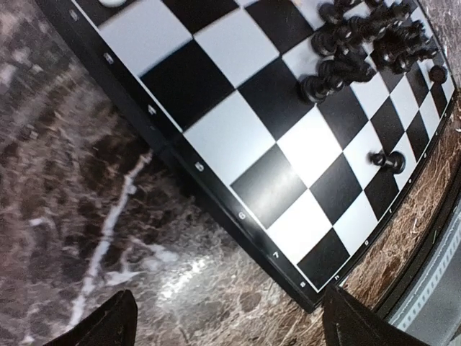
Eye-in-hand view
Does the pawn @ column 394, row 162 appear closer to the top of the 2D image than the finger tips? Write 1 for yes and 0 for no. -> 1.
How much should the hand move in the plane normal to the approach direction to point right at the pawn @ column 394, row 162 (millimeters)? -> In the gripper frame, pointing the fingers straight at the pawn @ column 394, row 162 calls for a shift of 113 millimeters to the right and 37 millimeters up.
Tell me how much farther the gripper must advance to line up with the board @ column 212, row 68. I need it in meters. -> Still 0.054 meters.
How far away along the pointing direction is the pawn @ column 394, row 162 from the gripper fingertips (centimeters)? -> Around 7.0 centimeters forward.
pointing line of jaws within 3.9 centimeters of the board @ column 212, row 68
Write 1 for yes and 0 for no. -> 0
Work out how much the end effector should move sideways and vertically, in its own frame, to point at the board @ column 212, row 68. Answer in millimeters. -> Go 8 millimeters to the left and 88 millimeters up.
